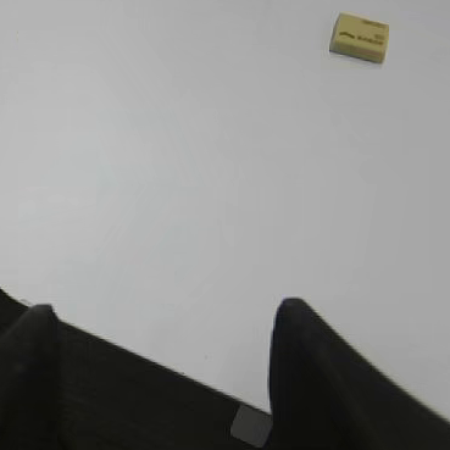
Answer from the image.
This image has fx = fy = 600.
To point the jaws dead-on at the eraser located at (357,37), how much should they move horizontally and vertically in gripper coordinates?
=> Right by 11.8cm, then up by 2.5cm.
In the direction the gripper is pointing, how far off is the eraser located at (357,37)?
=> Roughly 27.3cm.
